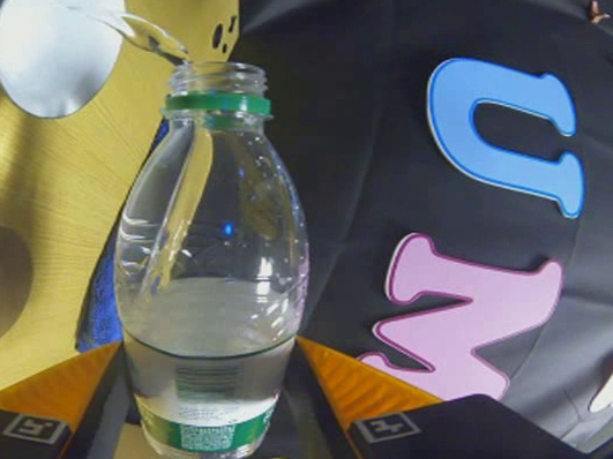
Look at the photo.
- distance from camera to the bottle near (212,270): 9.7 cm.
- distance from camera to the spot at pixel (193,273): 9.6 cm.
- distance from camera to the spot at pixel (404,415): 8.7 cm.
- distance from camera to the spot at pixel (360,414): 9.4 cm.
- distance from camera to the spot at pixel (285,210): 10.6 cm.
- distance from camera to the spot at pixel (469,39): 42.2 cm.
